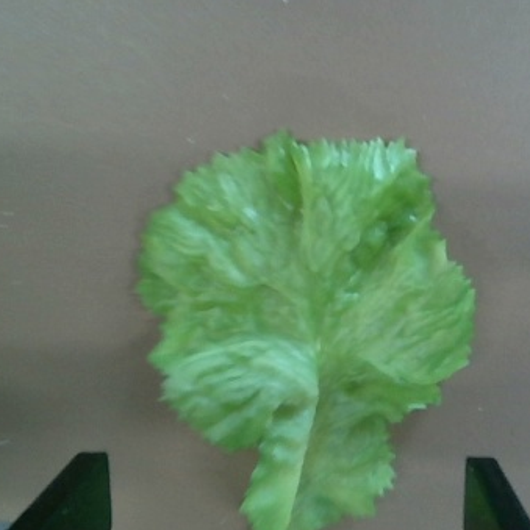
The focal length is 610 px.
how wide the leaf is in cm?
10.8
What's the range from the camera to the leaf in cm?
22.1
